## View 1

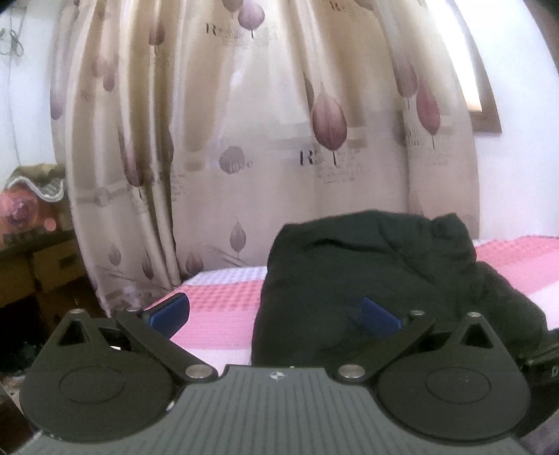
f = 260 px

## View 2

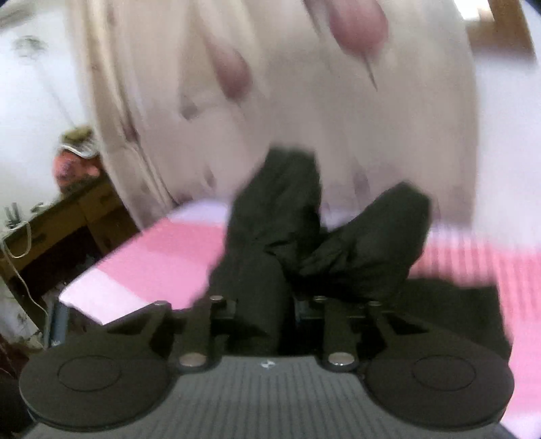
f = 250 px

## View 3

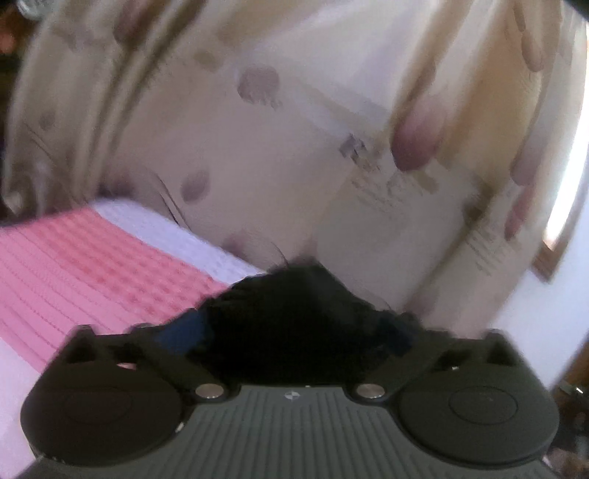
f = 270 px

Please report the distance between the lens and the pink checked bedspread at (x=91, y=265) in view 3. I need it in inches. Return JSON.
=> {"estimate_in": 11.8}
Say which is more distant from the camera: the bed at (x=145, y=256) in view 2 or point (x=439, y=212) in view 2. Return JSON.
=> {"estimate": "bed at (x=145, y=256) in view 2"}
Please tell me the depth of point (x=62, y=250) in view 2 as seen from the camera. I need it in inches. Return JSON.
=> {"estimate_in": 40.0}
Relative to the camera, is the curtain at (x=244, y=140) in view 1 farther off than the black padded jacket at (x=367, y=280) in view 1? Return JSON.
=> {"estimate": true}
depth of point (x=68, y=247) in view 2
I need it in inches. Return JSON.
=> {"estimate_in": 40.7}
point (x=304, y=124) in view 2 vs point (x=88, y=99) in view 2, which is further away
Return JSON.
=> {"estimate": "point (x=88, y=99) in view 2"}
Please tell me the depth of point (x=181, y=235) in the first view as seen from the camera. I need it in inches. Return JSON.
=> {"estimate_in": 29.7}
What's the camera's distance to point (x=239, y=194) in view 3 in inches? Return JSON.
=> {"estimate_in": 20.2}
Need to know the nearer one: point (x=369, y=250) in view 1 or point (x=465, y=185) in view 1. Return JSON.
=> {"estimate": "point (x=369, y=250) in view 1"}
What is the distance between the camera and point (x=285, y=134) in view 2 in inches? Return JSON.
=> {"estimate_in": 20.2}
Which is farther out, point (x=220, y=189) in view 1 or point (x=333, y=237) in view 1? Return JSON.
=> {"estimate": "point (x=220, y=189) in view 1"}
